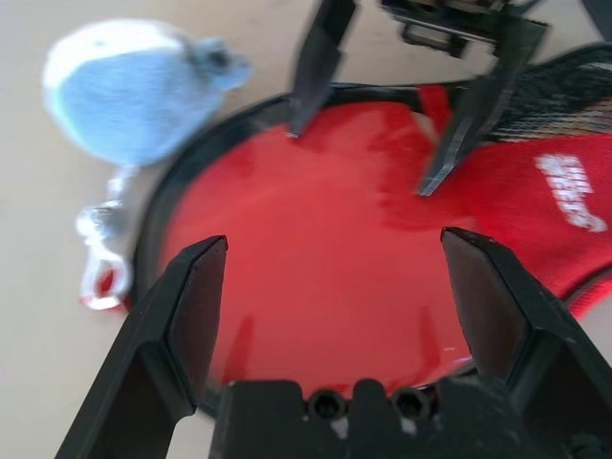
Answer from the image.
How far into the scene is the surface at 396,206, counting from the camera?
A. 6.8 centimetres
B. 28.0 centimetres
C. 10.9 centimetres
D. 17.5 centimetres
D.
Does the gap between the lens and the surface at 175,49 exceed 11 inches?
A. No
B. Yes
A.
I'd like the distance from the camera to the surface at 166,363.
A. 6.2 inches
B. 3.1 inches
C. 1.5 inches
B.
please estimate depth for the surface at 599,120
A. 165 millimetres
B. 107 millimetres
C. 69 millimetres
A.
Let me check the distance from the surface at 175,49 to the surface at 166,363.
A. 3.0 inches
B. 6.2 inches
B.
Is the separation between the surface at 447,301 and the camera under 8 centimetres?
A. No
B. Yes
A.
